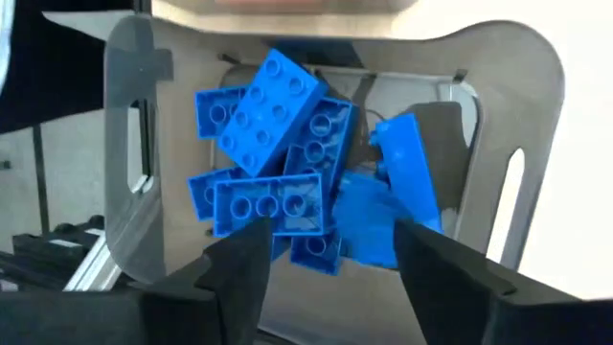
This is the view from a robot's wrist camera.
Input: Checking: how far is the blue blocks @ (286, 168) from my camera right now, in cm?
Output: 18.8 centimeters or so.
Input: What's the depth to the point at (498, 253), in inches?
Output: About 7.1 inches from the camera.
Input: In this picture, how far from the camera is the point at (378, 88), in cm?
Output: I'd say 18.9 centimeters.
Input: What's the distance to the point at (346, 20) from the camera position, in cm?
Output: 19.1 centimeters.
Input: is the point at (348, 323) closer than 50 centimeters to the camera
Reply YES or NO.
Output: YES
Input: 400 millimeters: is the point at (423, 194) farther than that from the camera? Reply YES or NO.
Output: NO
